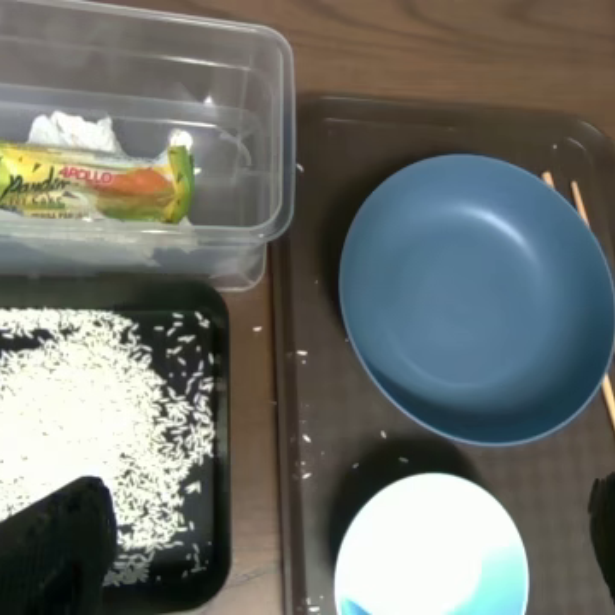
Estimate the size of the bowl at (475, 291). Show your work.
Physical size ≈ 20.0 cm
Edges: (477, 156), (477, 443)
Size in pixels = 443 − 156 = 287 px
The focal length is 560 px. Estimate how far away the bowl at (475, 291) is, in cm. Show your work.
Distance from the camera = focal length × physical size ÷ size in pixels = 560 × 20.0 ÷ 287 = 39.0 cm
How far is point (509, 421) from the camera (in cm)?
38.1
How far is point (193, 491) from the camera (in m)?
0.34
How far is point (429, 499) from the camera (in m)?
0.34
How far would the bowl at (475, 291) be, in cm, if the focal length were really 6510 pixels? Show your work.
Distance from the camera = focal length × physical size ÷ size in pixels = 6510 × 20.0 ÷ 287 = 453.7 cm
